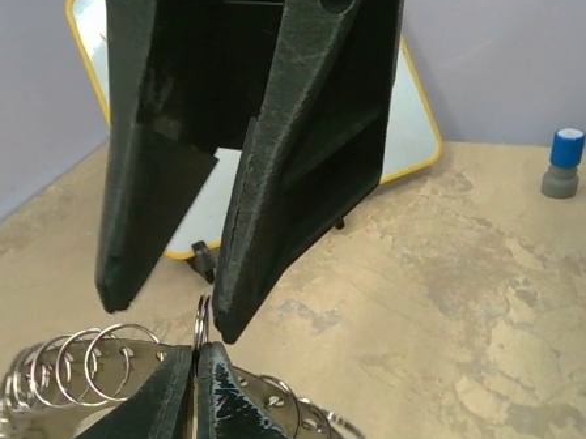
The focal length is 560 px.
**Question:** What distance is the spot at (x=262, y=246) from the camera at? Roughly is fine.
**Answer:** Roughly 13 centimeters from the viewpoint.

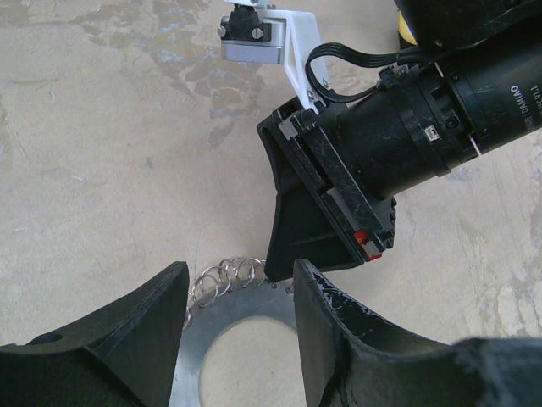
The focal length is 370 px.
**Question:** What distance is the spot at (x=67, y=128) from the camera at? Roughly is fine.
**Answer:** Roughly 28 centimeters from the viewpoint.

